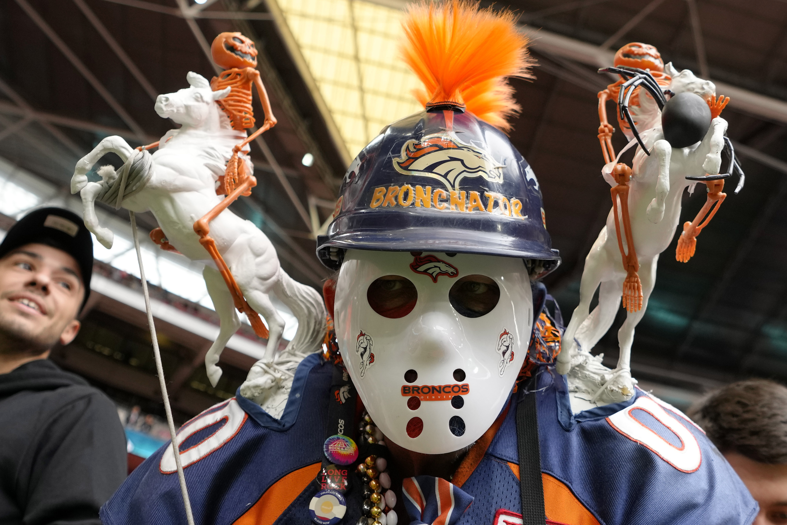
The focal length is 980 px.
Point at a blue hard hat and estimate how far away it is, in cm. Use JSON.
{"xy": [440, 195], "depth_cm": 103.2}
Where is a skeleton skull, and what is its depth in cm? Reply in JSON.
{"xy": [639, 57], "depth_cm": 105.6}
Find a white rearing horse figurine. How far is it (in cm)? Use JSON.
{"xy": [648, 243], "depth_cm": 99.6}
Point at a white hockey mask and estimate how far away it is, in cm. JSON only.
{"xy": [432, 341], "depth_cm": 99.0}
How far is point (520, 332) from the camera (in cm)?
105.9
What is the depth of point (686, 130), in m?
0.935
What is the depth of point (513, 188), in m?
1.065
